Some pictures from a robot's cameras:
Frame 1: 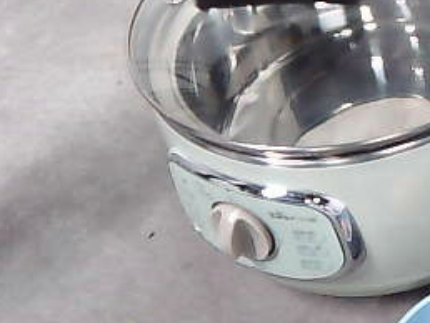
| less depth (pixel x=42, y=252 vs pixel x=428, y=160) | pixel x=428, y=160 |
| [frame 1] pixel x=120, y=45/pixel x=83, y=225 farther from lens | pixel x=120, y=45 |
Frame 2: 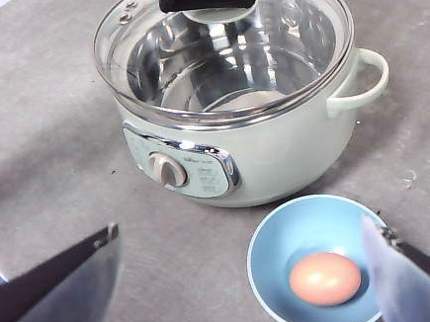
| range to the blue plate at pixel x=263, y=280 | 36.9 centimeters |
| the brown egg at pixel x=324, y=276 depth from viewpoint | 36.1 centimeters |
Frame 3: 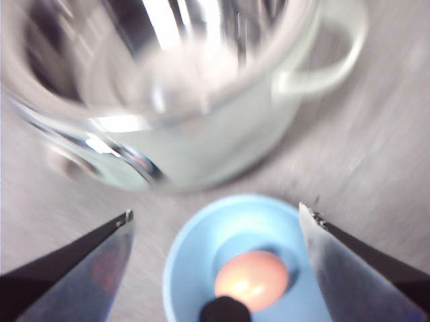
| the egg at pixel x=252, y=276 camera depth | 22.8 centimeters |
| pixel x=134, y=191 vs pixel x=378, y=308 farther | pixel x=134, y=191 |
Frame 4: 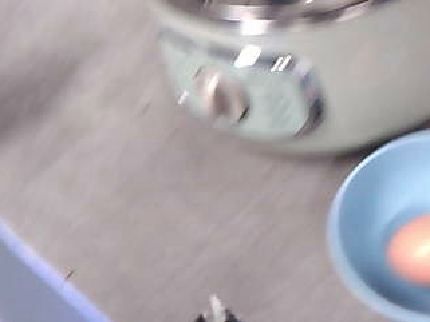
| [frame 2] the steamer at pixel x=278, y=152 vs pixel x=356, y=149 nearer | the steamer at pixel x=278, y=152 |
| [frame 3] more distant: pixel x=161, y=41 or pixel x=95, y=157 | pixel x=161, y=41 |
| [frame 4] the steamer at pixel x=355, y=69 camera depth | 35.3 centimeters |
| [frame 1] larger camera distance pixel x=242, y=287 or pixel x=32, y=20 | pixel x=32, y=20 |
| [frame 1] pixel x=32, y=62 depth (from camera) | 72.6 centimeters |
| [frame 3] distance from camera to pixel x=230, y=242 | 25.8 centimeters |
